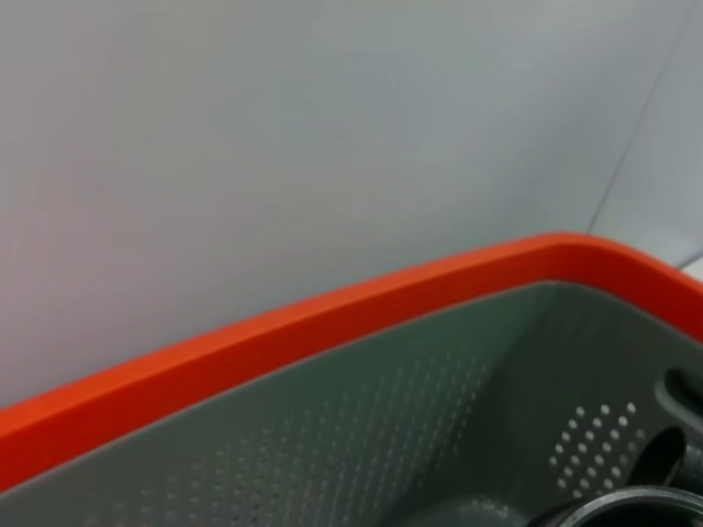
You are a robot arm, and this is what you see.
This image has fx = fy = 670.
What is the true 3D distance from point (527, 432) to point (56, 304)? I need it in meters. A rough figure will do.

Roughly 0.26m.

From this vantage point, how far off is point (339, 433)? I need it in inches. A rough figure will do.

Roughly 12in.

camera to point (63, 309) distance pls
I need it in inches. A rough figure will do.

Roughly 9in.

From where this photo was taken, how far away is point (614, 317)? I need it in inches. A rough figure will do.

Roughly 13in.

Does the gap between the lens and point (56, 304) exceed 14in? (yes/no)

No.

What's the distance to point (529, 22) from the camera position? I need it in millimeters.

Roughly 296mm.

